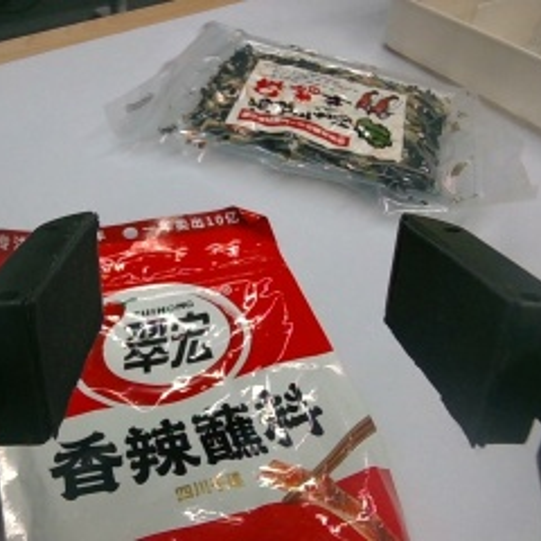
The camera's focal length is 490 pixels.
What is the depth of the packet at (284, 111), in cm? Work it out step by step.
Real size ~ 27.0 cm
Opposite edges: (154, 76), (527, 176)
Size in pixels = sqrt((527 - 154)**2 + (176 - 76)**2) = 386 px
Distance from the camera = focal length * real size / size in pixels = 490 * 27.0 / 386 = 34.3 cm
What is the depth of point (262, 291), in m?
0.255
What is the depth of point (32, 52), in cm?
40.8
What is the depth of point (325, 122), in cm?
33.9
